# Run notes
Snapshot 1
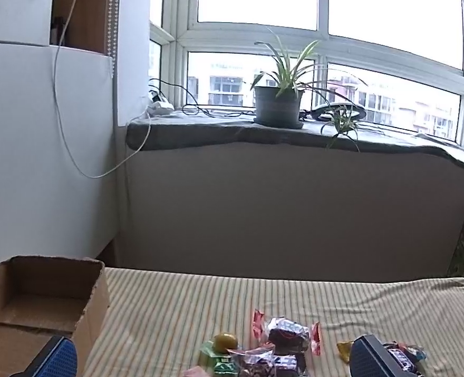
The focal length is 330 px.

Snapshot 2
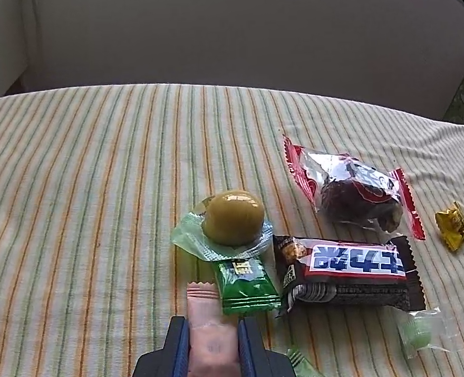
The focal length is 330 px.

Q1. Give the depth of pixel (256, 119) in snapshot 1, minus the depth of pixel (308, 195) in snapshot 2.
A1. 796 millimeters

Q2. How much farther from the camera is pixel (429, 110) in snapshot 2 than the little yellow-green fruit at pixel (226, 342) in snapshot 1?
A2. 471 millimeters

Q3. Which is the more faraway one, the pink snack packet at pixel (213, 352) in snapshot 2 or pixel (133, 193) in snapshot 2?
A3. pixel (133, 193) in snapshot 2

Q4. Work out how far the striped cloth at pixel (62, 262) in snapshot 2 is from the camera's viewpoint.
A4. 130 millimeters

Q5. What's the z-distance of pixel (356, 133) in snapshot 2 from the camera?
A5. 253 millimeters

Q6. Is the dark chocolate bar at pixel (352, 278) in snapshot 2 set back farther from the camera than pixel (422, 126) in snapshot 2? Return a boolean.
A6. false

